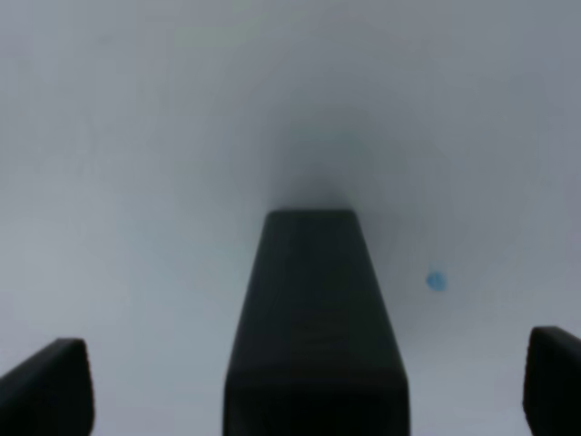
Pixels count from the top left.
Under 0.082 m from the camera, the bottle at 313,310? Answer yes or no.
No.
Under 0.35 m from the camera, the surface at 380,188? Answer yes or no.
Yes.
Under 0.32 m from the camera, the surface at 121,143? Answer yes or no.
Yes.
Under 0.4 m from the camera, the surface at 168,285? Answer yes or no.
Yes.
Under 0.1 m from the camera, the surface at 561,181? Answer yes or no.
No.
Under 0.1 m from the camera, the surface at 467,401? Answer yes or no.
No.
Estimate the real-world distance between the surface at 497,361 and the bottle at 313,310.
Approx. 0.127 m.
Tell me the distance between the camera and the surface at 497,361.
Approx. 0.216 m.
